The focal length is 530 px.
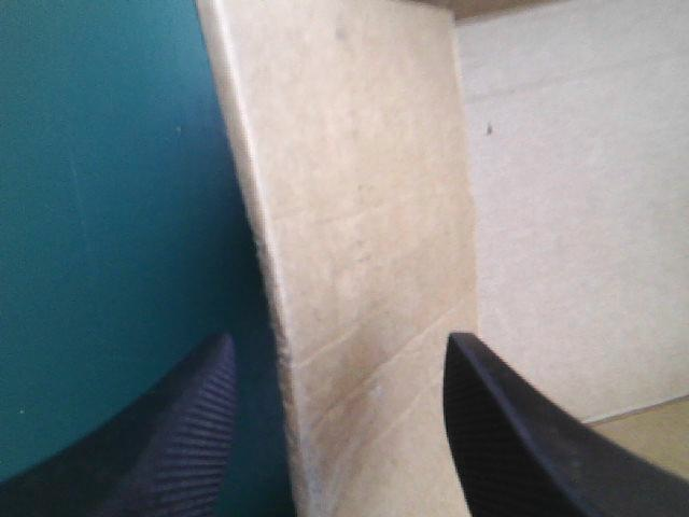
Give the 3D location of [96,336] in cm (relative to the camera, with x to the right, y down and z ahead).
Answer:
(-9.5, 4.1, 20.9)

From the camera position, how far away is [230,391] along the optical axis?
11.2 centimetres

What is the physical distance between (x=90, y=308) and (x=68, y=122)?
7.1 centimetres

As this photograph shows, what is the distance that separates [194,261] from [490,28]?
0.477 feet

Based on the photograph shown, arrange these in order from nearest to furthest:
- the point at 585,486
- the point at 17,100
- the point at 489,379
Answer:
the point at 585,486 → the point at 489,379 → the point at 17,100

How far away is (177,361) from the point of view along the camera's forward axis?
0.700 feet

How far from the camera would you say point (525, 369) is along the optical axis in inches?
8.80

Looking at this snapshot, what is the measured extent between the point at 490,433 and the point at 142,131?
0.17 meters

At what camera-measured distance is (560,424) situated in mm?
80

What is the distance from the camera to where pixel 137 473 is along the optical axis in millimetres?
67

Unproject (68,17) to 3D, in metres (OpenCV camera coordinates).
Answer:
(-0.097, -0.077, 0.193)

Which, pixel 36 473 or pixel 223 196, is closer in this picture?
pixel 36 473

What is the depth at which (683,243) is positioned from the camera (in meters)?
0.22

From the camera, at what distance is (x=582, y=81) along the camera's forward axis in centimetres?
21.1

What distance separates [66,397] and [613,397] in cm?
22.4

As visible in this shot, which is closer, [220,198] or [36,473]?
[36,473]

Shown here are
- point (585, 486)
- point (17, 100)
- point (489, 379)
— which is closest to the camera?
point (585, 486)

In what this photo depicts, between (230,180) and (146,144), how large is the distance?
3.3 centimetres

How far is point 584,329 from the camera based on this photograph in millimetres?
224

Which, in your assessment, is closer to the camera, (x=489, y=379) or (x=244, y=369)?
(x=489, y=379)

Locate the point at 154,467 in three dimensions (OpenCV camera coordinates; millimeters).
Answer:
(-24, 31, 70)

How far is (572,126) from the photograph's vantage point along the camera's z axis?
21.3cm

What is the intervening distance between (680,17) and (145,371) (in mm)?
254
